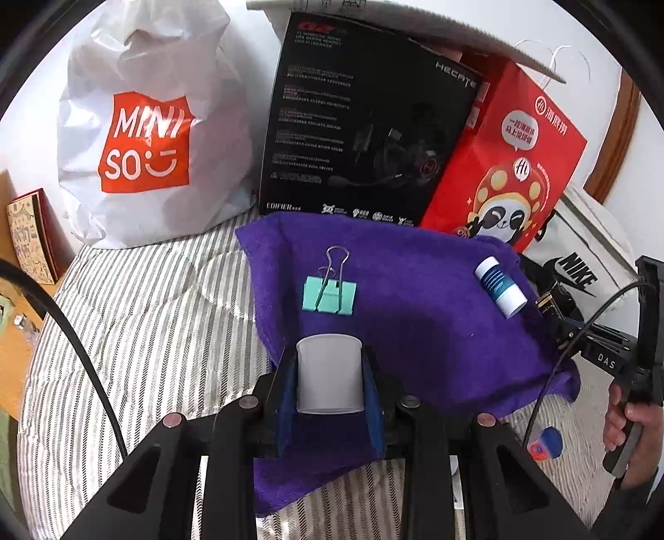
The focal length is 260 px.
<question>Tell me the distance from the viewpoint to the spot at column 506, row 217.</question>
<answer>28.8cm</answer>
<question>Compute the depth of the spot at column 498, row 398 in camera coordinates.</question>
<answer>18.3cm</answer>
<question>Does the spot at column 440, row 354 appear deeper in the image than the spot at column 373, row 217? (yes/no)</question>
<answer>no</answer>
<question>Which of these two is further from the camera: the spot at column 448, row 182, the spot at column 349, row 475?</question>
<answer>the spot at column 448, row 182</answer>
